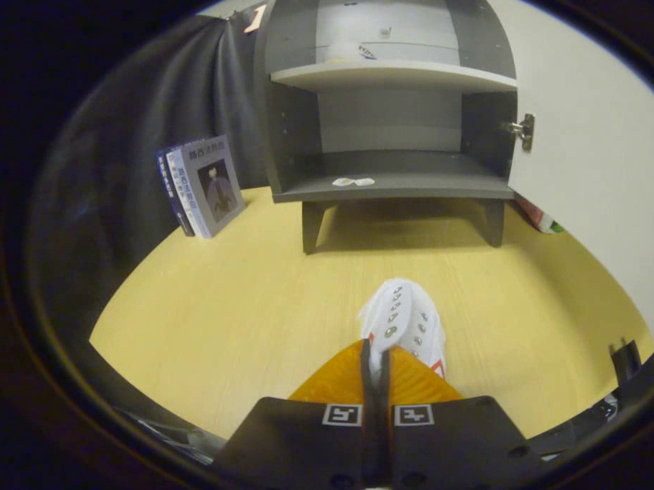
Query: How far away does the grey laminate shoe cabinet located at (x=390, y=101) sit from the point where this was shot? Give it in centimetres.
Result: The grey laminate shoe cabinet located at (x=390, y=101) sits about 42.1 centimetres away.
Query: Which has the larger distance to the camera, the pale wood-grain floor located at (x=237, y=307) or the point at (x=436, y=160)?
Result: The point at (x=436, y=160) is deeper.
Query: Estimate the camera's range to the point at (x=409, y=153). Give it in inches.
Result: That's 17.9 inches.
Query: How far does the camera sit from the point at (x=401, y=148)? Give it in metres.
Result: Depth: 0.492 metres.
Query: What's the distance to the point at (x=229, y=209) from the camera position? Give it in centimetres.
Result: Looks like 56.0 centimetres.
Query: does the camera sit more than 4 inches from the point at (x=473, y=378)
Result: Yes.
